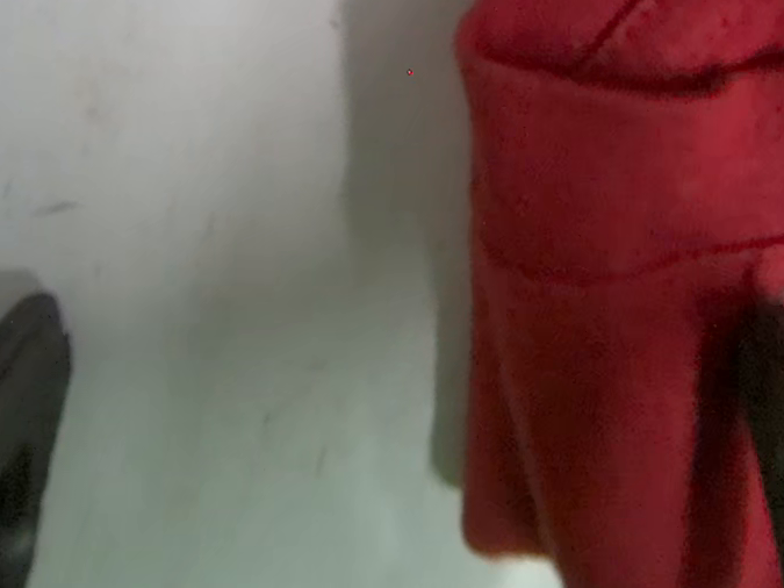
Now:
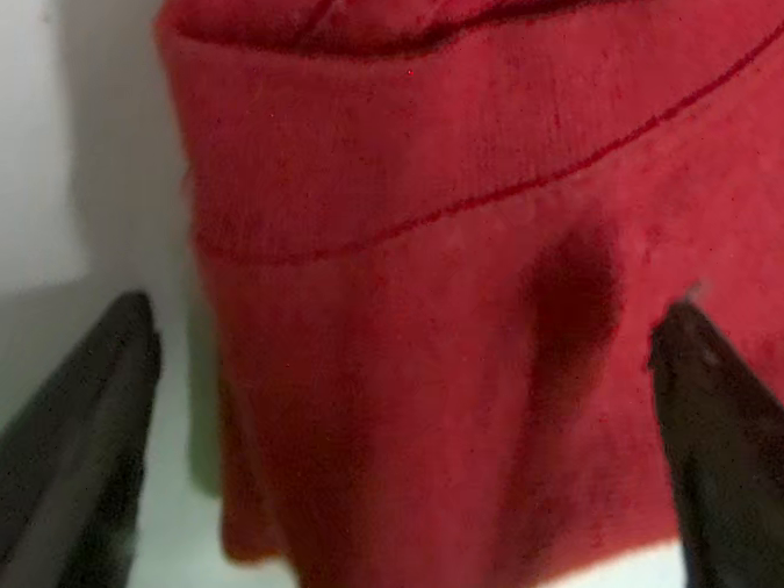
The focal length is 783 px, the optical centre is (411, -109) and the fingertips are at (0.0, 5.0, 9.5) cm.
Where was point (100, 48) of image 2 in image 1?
[378, 55]
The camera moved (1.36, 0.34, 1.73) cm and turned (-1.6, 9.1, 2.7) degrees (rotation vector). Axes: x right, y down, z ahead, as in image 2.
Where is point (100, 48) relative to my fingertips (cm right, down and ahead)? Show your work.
Match in image 1: (378, 55)
Lens distortion: small
With the camera's turn undone = (378, 55) rotated by (1.6, -9.1, -2.7) degrees = (260, 39)
Shift in x = 260 - 100 = 160 px
Pixels from centre = 260 - 411 = -151 px
Depth = (focal length · move right - pixels from centre · move ahead) / shift = (783 · 1.36 - (-151) · 1.73) / 160 = (1064.88 - (-261.23)) / 160 = 1326.11 / 160 = 8.3 cm
Right of the camera ≈ -3.3 cm
Down from the camera ≈ 1.5 cm
From the fingertips = (right, down, depth) - fingertips = (-3.3, 1.5, 8.3) - (0.0, 5.0, 9.5) = (-3.3, -3.5, -1.2) cm
Between the fingers? no
